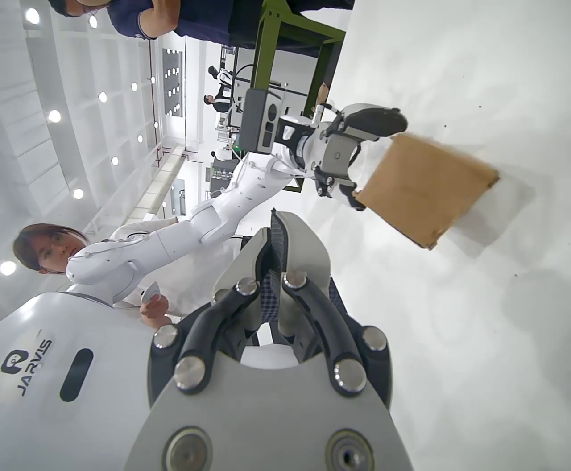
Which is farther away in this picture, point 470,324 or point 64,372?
point 64,372

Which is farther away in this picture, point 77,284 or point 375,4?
point 77,284

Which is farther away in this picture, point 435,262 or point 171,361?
point 435,262

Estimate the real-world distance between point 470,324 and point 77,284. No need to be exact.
approx. 65 centimeters

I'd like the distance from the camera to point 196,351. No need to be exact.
approx. 6 centimeters

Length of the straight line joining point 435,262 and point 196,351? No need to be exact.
approx. 28 centimeters

